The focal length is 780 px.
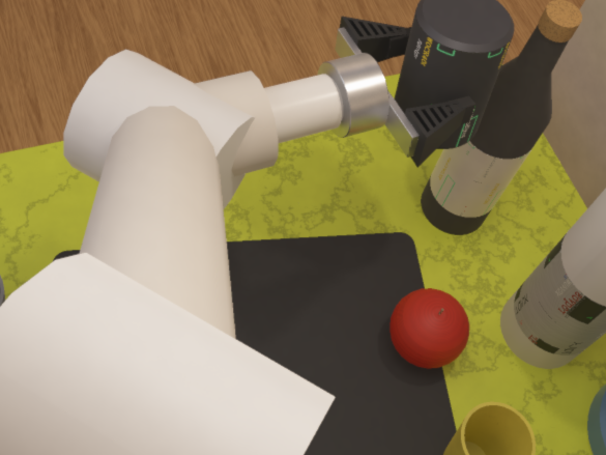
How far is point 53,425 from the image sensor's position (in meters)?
0.222

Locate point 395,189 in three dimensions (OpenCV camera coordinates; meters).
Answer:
(0.104, -0.043, 0.876)

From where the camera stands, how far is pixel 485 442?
728mm

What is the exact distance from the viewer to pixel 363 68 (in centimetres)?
56.3

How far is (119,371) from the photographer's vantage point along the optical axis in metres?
0.229

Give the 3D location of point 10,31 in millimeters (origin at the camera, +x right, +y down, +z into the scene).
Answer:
(-644, -432, 1740)

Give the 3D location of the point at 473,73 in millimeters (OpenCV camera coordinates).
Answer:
(125, -113, 567)

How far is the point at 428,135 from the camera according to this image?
1.794 feet

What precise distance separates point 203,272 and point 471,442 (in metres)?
0.503

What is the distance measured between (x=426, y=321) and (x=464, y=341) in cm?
4.5

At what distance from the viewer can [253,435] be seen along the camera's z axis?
8.86 inches

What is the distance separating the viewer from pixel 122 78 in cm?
50.9

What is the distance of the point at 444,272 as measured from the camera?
83.2 centimetres

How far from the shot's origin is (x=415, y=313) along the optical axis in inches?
28.75

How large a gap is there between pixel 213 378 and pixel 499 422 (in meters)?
0.516

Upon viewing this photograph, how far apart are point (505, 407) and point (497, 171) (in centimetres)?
22.3
